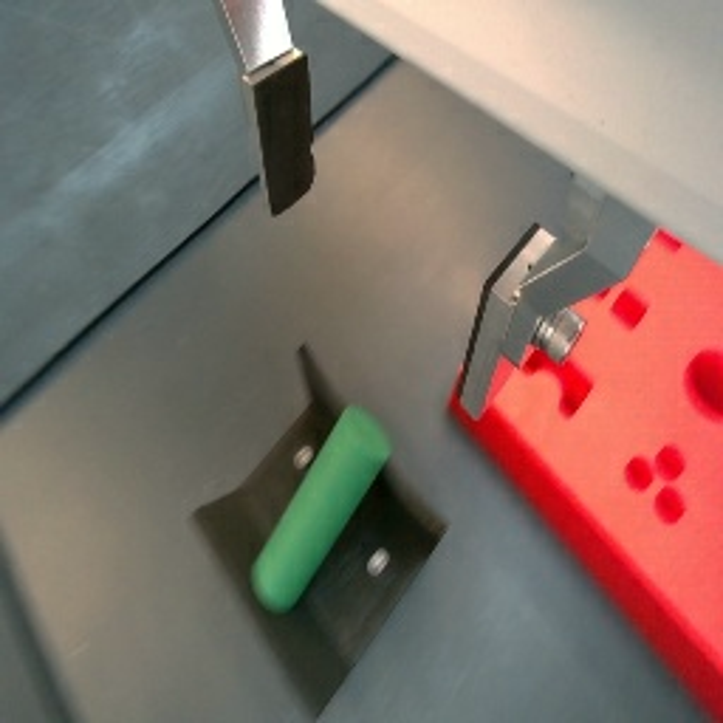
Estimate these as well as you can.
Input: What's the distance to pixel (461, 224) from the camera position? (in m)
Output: 0.393 meters or so.
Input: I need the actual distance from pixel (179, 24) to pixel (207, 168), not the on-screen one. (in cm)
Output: Somewhere around 9.0 centimeters.
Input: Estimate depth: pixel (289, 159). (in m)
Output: 0.150 meters from the camera.
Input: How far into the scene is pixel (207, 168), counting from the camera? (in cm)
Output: Depth: 39.1 centimeters.
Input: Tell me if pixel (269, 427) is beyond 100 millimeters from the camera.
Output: yes
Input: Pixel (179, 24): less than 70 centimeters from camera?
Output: yes
